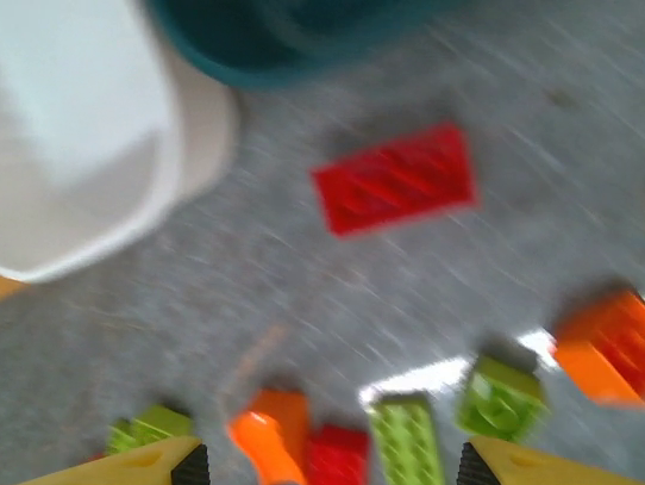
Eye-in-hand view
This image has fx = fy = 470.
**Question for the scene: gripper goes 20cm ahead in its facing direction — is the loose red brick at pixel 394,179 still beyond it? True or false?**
false

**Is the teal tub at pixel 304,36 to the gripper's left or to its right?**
left

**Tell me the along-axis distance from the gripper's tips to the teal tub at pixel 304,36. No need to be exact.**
~16cm

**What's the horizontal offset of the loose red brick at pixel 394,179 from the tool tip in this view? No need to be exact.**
3cm to the right

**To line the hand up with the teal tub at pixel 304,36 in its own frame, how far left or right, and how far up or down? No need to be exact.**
1cm to the left / 8cm up

